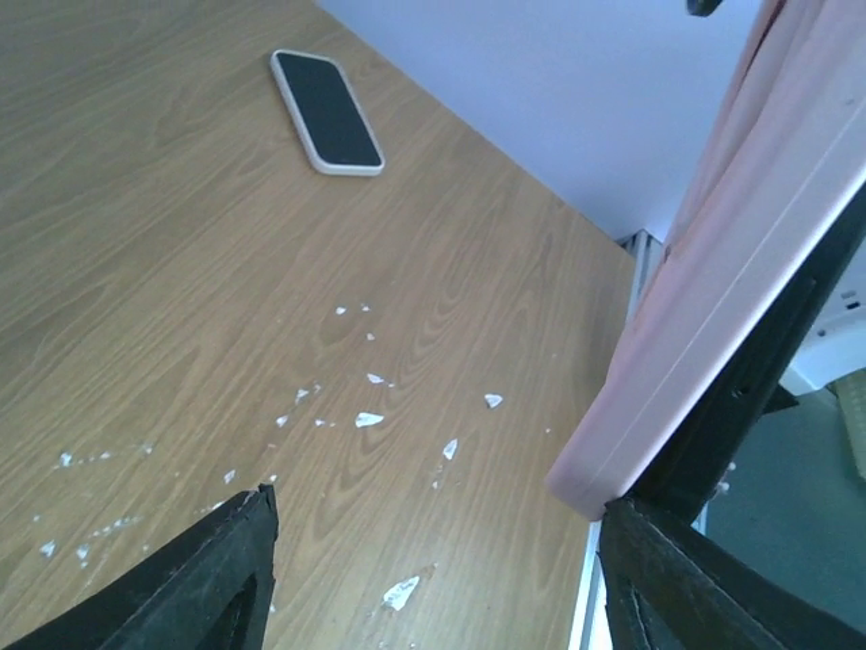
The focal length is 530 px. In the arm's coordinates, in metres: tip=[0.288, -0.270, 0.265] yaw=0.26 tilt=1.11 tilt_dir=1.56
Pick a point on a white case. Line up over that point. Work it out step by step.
White case: pixel (334, 169)
Spot straight below the gripper: (210, 631)
Gap right in the image ≈ 0.027 m
Gap up in the image ≈ 0.369 m
Image right, in the arm's axes = (cos(yaw), sin(yaw)) = (cos(0.26), sin(0.26)) = (0.966, 0.257)
Image up, in the arm's axes = (-sin(yaw), cos(yaw)) = (-0.257, 0.966)
Move = gap right * image right + gap up * image up = 0.027 * (0.966, 0.257) + 0.369 * (-0.257, 0.966) = (-0.069, 0.363) m
New position = tip + move = (0.288, -0.270) + (-0.069, 0.363) = (0.219, 0.093) m
Distance to move = sqrt((-0.069)^2 + 0.363^2) = 0.369 m
Lined up already (within 0.02 m)? 0.369 >= 0.02, so no
